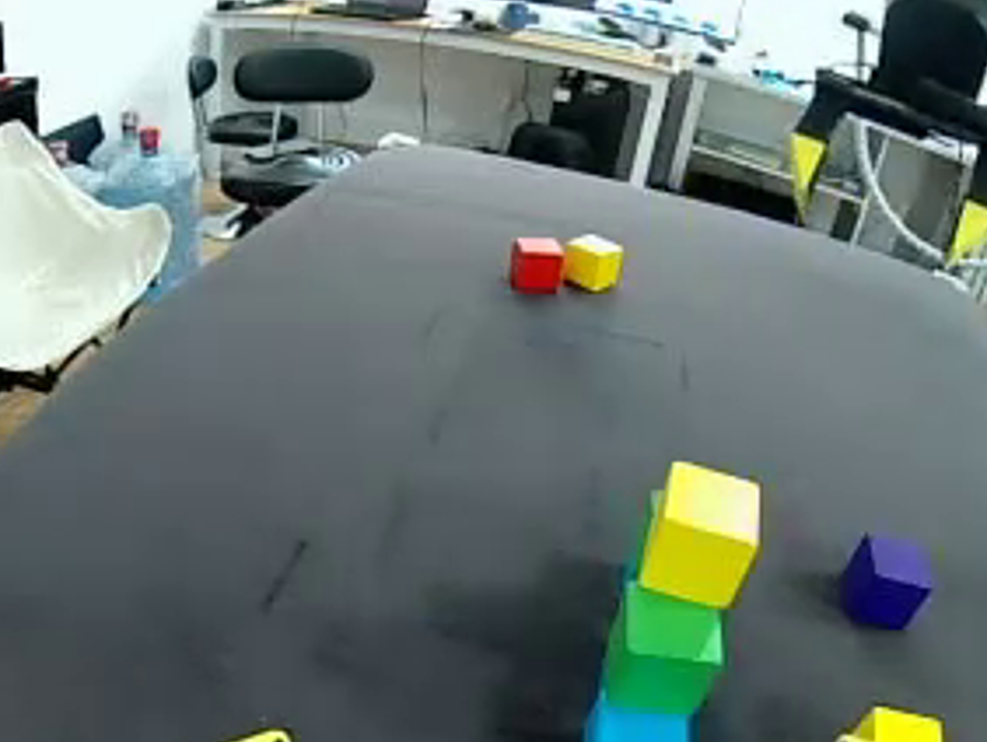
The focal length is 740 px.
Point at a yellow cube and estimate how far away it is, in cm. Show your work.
Location: (701, 551)
Opposite edges: (686, 599), (721, 475)
Size in the image = √((721 - 686)² + (599 - 475)²) = 129 px
True size ≈ 4.1 cm
Distance = focal length · true size / size in the image = 740 · 4.1 / 129 = 23.5 cm
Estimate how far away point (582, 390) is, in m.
0.432
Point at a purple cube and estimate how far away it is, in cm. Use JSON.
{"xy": [887, 575], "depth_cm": 30.5}
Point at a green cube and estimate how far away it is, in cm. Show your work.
Location: (659, 663)
Opposite edges: (610, 639), (718, 670)
Size in the image = √((718 - 610)² + (670 - 639)²) = 112 px
True size ≈ 3.4 cm
Distance = focal length · true size / size in the image = 740 · 3.4 / 112 = 22.5 cm
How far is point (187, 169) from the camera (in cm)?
169.3
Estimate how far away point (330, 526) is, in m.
0.313
